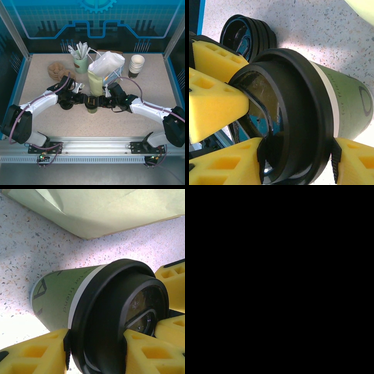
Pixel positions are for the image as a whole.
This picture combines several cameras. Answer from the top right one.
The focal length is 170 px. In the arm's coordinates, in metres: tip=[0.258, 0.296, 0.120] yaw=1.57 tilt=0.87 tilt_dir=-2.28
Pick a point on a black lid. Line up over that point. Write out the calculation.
Black lid: at (300, 107)
Going straight down, the gripper lands at: (298, 146)
Gap right in the picture: about 0.009 m
Gap up in the picture: about 0.022 m
Picture right, in the arm's axes = (cos(yaw), sin(yaw)) = (cos(1.57), sin(1.57)) = (0.001, 1.000)
Picture up, in the arm's axes = (-sin(yaw), cos(yaw)) = (-1.000, 0.001)
Move = gap right * picture right + gap up * picture up = 0.009 * (0.001, 1.000) + 0.022 * (-1.000, 0.001) = (-0.022, 0.009) m
New position = tip + move = (0.258, 0.296) + (-0.022, 0.009) = (0.236, 0.305) m
Distance to move = sqrt((-0.022)^2 + 0.009^2) = 0.024 m
Already lined up (within 0.02 m)? 0.024 >= 0.02, so no
